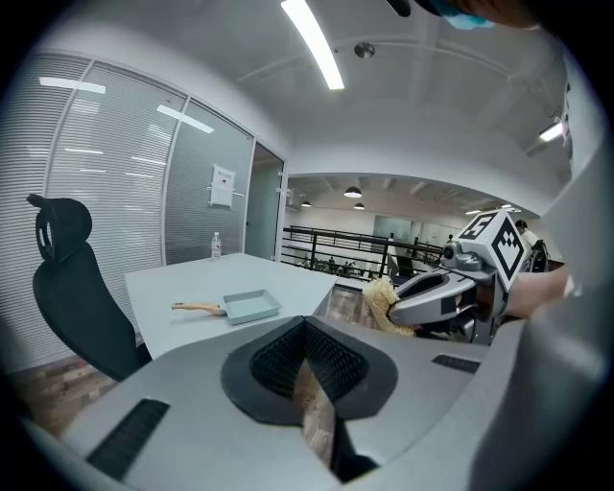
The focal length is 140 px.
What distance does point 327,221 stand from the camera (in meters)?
4.172

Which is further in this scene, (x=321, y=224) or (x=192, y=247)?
(x=321, y=224)

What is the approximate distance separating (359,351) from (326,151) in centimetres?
253.7

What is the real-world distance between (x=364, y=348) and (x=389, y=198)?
4.281 m

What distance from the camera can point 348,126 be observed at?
181.6cm

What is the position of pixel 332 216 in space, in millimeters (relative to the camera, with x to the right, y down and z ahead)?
(846, -898, 4101)

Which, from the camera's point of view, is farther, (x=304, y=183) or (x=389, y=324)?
(x=304, y=183)

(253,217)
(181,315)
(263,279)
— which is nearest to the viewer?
(181,315)

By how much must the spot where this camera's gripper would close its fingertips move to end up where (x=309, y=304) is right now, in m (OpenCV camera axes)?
(0.016, 0.179, 0.448)

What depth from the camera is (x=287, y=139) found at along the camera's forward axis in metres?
2.159

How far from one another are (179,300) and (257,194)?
6.682ft

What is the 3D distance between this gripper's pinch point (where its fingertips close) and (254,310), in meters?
0.428

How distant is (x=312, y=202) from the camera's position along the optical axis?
13.953ft

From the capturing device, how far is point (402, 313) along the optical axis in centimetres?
12.7

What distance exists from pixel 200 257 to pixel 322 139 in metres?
2.428

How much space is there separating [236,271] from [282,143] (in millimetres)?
2277

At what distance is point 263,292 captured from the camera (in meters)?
0.568

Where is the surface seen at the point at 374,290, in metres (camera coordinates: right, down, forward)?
(0.083, 0.050, 0.155)

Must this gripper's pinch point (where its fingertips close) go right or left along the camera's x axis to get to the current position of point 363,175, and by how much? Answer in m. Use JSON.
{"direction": "right", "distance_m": 0.870}

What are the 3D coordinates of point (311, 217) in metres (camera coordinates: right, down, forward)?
(0.244, -0.916, 4.358)

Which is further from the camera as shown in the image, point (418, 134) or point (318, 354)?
point (418, 134)

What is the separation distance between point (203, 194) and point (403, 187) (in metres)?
4.093

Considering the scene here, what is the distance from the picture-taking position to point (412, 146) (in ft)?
4.852

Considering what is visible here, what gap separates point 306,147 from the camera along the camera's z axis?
2168 millimetres

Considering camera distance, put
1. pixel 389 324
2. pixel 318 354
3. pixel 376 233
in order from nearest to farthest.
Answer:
pixel 318 354, pixel 389 324, pixel 376 233

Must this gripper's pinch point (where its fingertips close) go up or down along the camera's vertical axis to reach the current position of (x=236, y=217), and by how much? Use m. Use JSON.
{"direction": "up", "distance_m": 0.419}

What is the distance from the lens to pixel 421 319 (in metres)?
0.118
